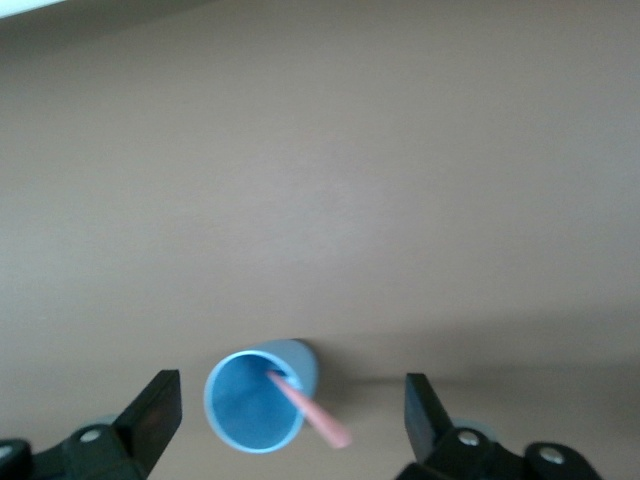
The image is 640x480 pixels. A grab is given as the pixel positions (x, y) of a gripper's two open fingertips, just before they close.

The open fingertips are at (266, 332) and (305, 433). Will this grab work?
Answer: Yes

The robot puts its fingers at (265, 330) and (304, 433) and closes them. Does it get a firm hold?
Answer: Yes

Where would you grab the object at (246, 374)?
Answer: [[259, 331], [303, 433]]

